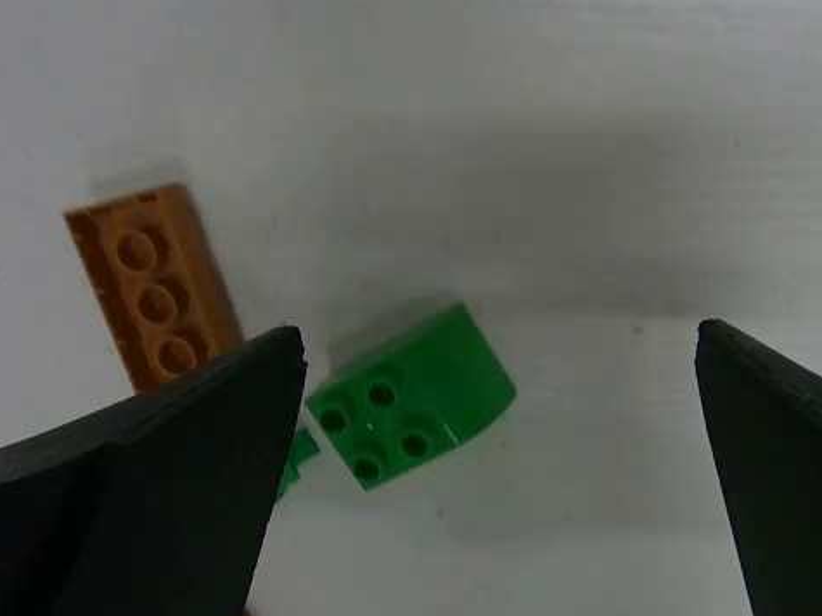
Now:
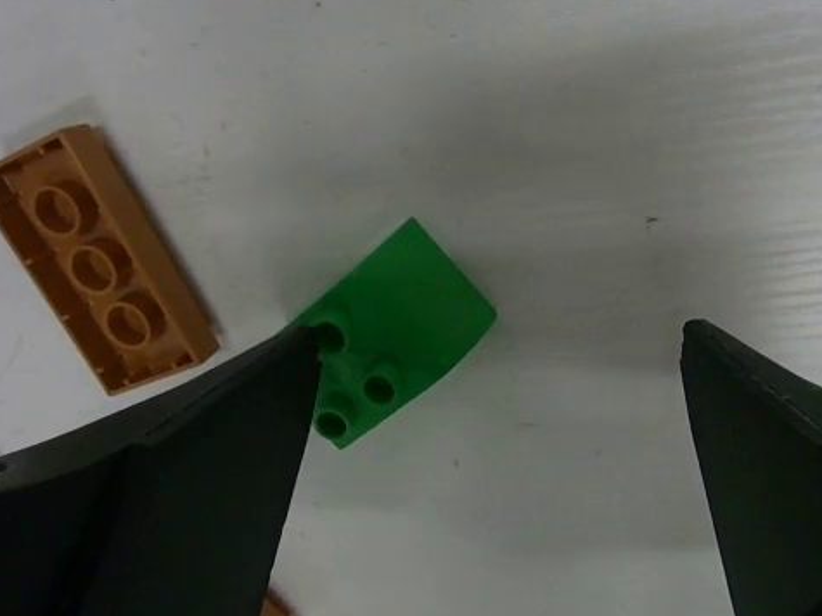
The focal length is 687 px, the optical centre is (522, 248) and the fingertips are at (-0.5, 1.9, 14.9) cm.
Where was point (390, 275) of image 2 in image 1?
[421, 337]
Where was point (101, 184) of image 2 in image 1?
[180, 234]
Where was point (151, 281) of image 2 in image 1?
[206, 320]
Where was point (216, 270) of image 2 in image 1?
[261, 316]
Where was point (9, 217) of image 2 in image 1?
[92, 251]
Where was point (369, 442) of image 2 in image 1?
[397, 487]
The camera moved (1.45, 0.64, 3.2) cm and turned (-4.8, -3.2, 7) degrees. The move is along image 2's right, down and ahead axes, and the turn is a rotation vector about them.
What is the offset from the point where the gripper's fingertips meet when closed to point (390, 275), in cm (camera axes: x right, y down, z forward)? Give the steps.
In image 1: (421, 337)
Lens distortion: small
With the camera's turn undone = (421, 337) rotated by (4.8, 3.2, -7) degrees = (468, 288)
Disparity in x = 468 - 390 = 78 px
Pixels from centre = 468 - 522 = -54 px
Depth = (focal length · move right - pixels from centre · move ahead) / disparity = (687 · 1.45 - (-54) · 3.2) / 78 = (996.15 - (-172.8)) / 78 = 1168.95 / 78 = 15.0 cm
Right of the camera = (x - centre x) · depth / focal length = (390 - 522) · 15.0 / 687 = -2.9 cm
Down from the camera = (y - centre y) · depth / focal length = (275 - 248) · 15.0 / 687 = 0.6 cm
From the fingertips = (right, down, depth) - fingertips = (-2.9, 0.6, 15.0) - (-0.5, 1.9, 14.9) = (-2.4, -1.3, 0.1) cm
Between the fingers? maybe
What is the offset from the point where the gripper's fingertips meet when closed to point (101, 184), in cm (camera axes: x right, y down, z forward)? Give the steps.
In image 1: (180, 234)
Lens distortion: small
With the camera's turn undone = (180, 234) rotated by (4.8, 3.2, -7) degrees = (223, 216)
Disparity in x = 223 - 101 = 122 px
Pixels from centre = 223 - 522 = -299 px
Depth = (focal length · move right - pixels from centre · move ahead) / disparity = (687 · 1.45 - (-299) · 3.2) / 122 = (996.15 - (-956.8)) / 122 = 1952.95 / 122 = 16.0 cm
Right of the camera = (x - centre x) · depth / focal length = (101 - 522) · 16.0 / 687 = -9.8 cm
Down from the camera = (y - centre y) · depth / focal length = (184 - 248) · 16.0 / 687 = -1.5 cm
From the fingertips = (right, down, depth) - fingertips = (-9.8, -1.5, 16.0) - (-0.5, 1.9, 14.9) = (-9.3, -3.4, 1.1) cm
Between the fingers? no
